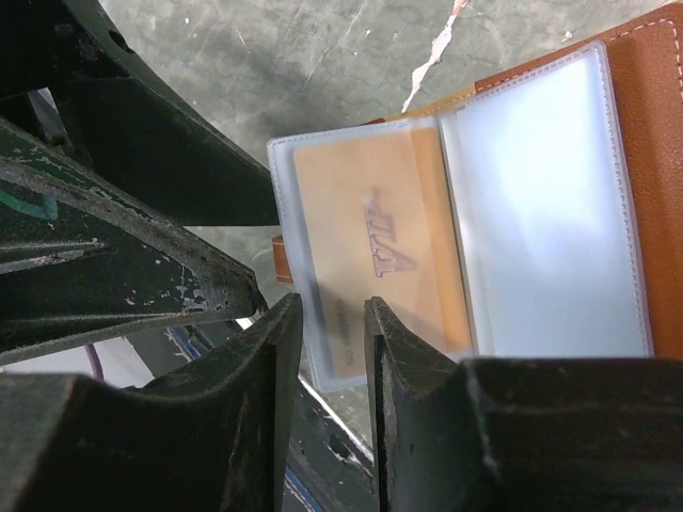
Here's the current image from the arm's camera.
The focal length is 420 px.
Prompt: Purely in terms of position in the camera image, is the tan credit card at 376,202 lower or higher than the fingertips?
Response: The tan credit card at 376,202 is higher in the camera image.

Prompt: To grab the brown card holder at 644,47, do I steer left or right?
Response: That's right.

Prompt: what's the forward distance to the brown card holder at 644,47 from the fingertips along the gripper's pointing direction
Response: Roughly 2.9 cm ahead of the tips.

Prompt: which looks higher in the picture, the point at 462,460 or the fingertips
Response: In the picture, the fingertips appear higher than the point at 462,460.

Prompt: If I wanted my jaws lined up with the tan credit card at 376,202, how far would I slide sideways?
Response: My estimate is 1.3 cm right.

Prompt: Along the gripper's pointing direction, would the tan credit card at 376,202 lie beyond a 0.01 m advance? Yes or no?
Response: Yes.

